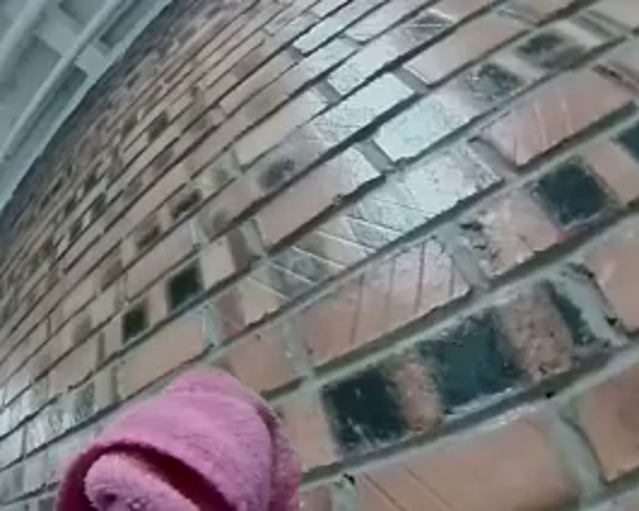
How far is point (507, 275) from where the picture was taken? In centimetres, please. The z-distance from the camera to point (507, 275) is 22.6 centimetres.
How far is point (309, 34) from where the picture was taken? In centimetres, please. The z-distance from the camera to point (309, 34) is 48.7 centimetres.
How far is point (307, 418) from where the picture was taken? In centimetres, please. The z-distance from the camera to point (307, 418) is 22.5 centimetres.
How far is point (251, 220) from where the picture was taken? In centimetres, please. The z-distance from the camera to point (251, 220) is 35.0 centimetres.
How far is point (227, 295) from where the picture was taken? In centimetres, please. The z-distance from the camera to point (227, 295) is 31.4 centimetres.
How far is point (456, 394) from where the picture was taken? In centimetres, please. The z-distance from the camera to point (456, 394) is 20.1 centimetres.
